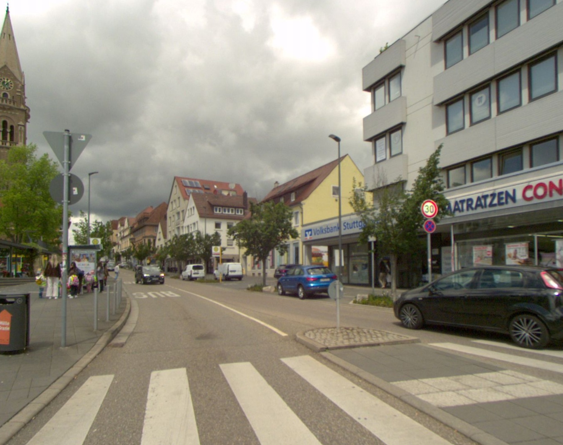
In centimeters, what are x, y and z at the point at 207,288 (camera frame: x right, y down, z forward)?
(-560, 483, 2731)

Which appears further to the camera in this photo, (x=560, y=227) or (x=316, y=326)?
(x=560, y=227)

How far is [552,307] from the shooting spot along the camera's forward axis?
20.9ft

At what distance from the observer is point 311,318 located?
12.0 metres

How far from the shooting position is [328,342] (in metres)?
7.40

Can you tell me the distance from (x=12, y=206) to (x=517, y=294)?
5664 centimetres

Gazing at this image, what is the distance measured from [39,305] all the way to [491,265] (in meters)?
17.8

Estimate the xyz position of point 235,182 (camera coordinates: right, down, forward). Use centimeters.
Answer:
(-906, -722, 7144)

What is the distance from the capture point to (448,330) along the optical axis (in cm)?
793

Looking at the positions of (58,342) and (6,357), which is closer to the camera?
(6,357)

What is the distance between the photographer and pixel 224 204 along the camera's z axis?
59890mm

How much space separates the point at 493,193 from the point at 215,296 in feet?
44.4

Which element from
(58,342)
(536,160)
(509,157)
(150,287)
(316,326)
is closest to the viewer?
(58,342)

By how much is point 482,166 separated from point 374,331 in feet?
50.5

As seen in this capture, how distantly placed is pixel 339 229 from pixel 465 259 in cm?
752

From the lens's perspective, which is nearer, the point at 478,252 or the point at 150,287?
the point at 478,252

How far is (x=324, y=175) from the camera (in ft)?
137

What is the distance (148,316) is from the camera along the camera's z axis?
12525 millimetres

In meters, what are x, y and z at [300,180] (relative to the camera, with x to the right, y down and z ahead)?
(2.03, -5.14, 49.25)

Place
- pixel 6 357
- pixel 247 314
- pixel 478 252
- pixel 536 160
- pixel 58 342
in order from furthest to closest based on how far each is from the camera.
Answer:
1. pixel 536 160
2. pixel 478 252
3. pixel 247 314
4. pixel 58 342
5. pixel 6 357

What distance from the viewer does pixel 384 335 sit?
342 inches

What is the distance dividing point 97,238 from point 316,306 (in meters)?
23.9

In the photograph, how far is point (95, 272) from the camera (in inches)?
793
